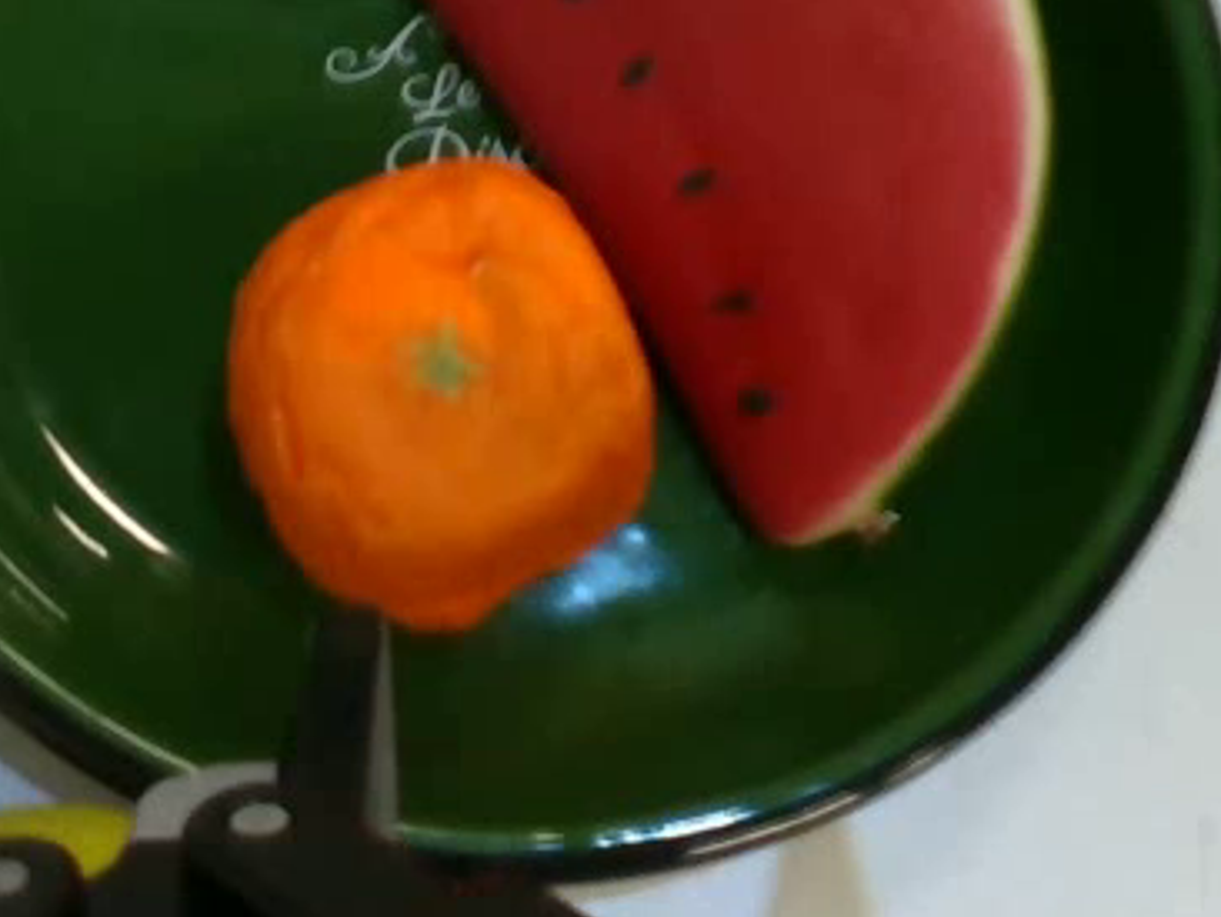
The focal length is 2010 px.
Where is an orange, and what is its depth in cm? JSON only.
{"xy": [438, 375], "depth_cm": 26.6}
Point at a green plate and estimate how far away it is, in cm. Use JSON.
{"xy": [75, 25], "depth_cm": 32.4}
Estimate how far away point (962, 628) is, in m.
0.28
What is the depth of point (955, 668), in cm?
27.9
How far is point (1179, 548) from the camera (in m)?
0.32
